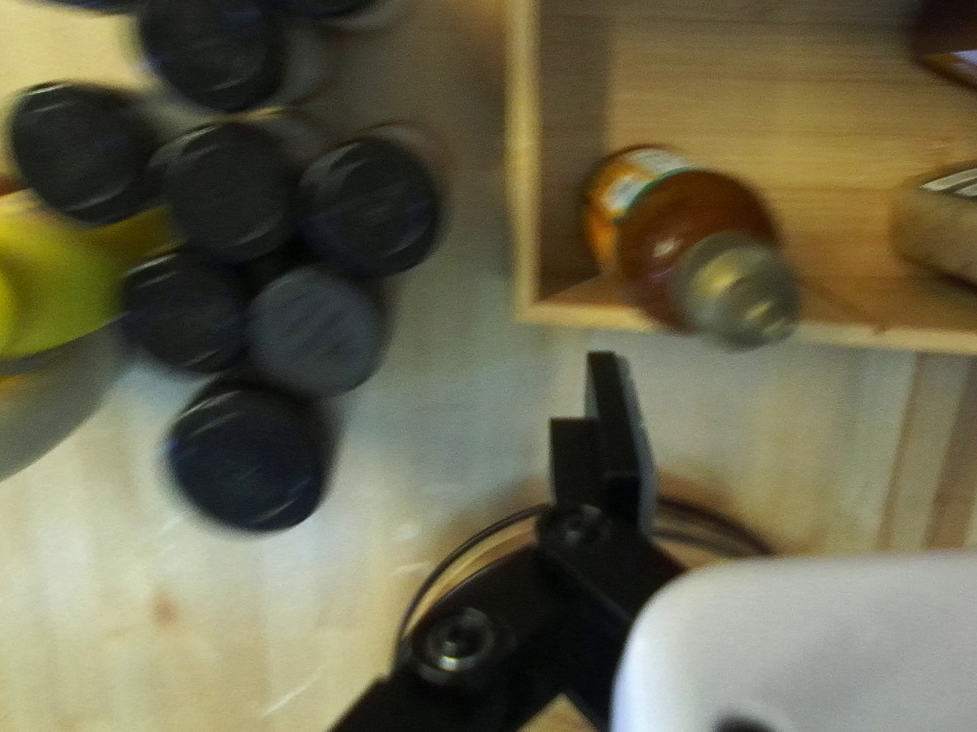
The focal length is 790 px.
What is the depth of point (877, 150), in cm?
35.9
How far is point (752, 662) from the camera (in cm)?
7.0
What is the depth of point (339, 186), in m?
0.25
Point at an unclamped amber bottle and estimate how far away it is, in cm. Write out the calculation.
Pixel: (683, 235)
Edge pixels: (662, 323), (725, 175)
Apparent span = √((725 − 662)² + (323 − 175)²) = 161 px
Physical span ≈ 5.2 cm
Distance = focal length × physical span / apparent span = 790 × 5.2 / 161 = 25.5 cm
